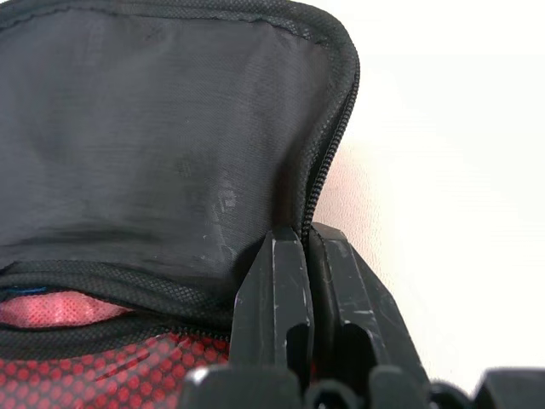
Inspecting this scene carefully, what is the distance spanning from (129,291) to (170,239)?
0.064 feet

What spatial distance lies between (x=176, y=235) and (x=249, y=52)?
7.0 centimetres

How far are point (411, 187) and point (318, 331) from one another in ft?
0.286

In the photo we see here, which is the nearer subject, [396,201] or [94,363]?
[94,363]

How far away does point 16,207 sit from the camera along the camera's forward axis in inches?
4.62

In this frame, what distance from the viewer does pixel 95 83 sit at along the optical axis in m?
0.132

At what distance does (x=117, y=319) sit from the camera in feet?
0.300

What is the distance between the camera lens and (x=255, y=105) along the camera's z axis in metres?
0.114

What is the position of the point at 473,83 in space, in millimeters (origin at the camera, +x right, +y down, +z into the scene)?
(97, -60, 161)

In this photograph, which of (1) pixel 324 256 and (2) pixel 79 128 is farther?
(2) pixel 79 128

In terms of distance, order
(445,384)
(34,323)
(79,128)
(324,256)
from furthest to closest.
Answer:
1. (79,128)
2. (34,323)
3. (324,256)
4. (445,384)

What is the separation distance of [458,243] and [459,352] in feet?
0.124

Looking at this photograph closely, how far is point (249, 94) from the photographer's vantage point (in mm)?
115

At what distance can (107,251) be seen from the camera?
0.103 meters

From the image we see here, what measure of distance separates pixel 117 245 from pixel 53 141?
57 mm

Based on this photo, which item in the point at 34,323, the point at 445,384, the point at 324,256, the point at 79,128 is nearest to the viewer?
the point at 445,384

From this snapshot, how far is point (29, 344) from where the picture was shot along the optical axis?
0.306ft

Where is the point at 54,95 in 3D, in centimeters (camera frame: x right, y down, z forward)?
(-8.9, -4.6, 13.5)

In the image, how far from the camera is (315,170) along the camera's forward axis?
0.315 feet

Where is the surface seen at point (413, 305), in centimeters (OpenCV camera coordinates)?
(4.6, 3.2, 10.9)

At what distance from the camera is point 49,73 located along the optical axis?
0.460 feet

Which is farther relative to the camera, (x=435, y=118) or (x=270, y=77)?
(x=435, y=118)
